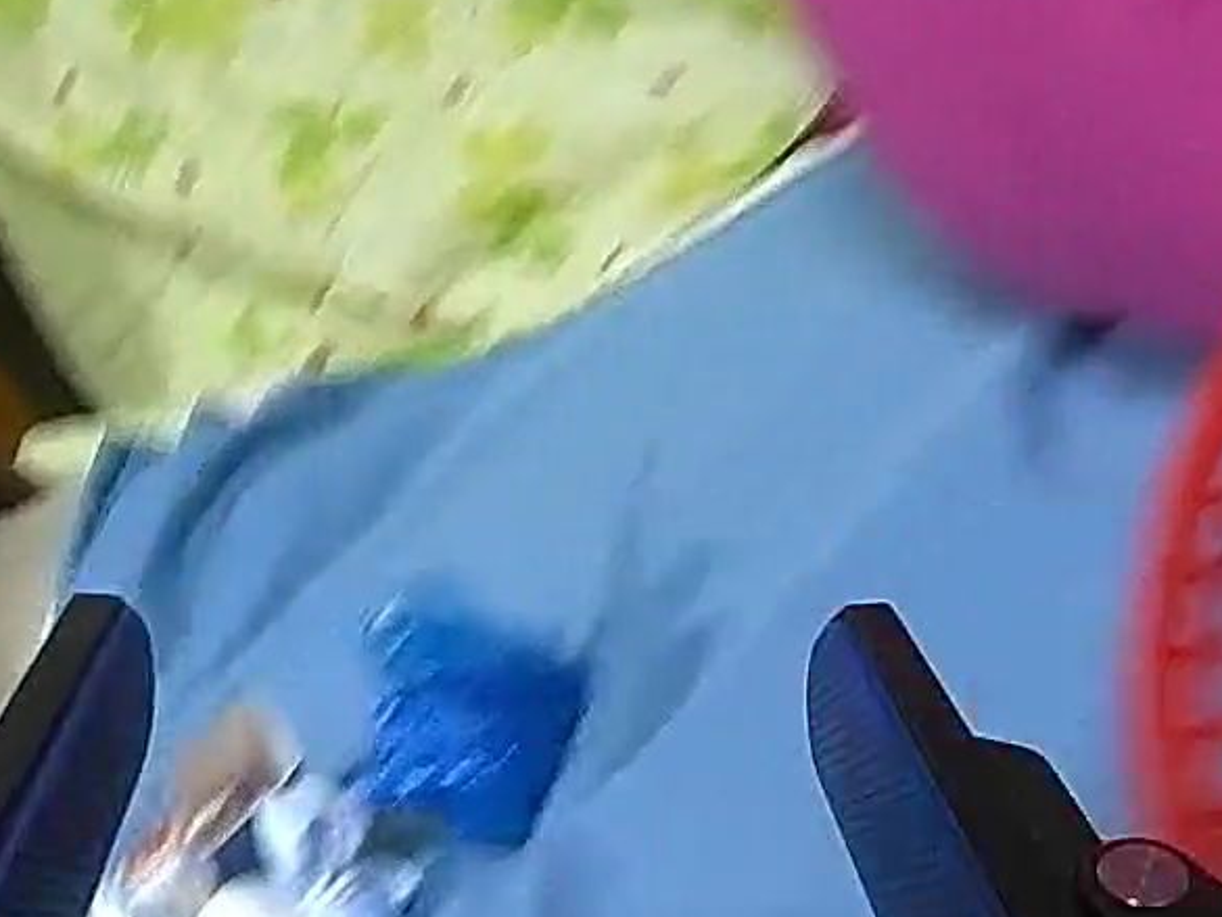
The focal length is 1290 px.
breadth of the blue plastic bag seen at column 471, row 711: 7.4 cm.
